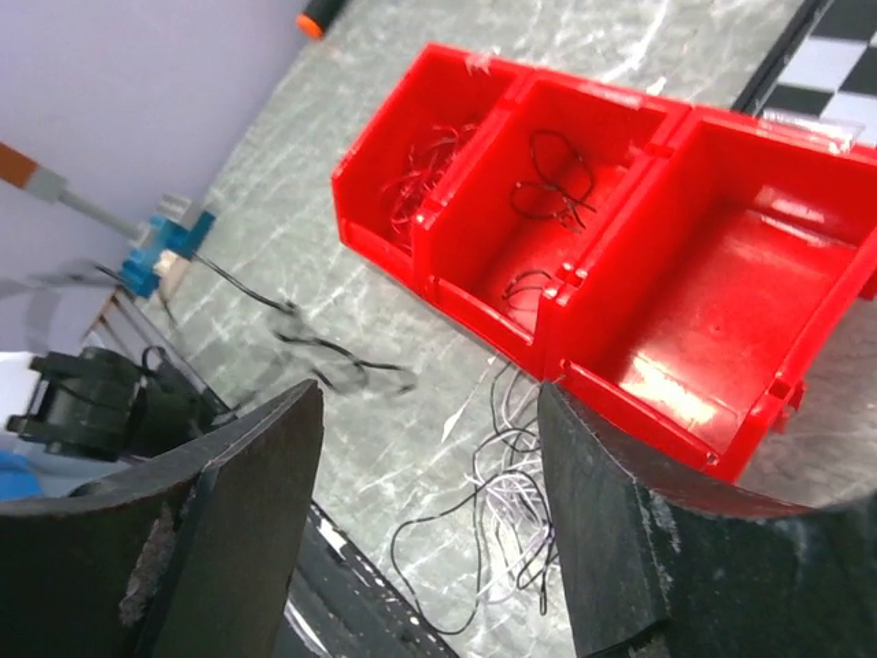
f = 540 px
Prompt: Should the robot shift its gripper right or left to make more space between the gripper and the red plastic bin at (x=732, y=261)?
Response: Left.

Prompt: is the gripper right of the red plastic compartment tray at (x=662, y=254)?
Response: No.

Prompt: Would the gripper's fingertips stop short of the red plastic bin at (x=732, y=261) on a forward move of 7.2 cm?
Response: Yes.

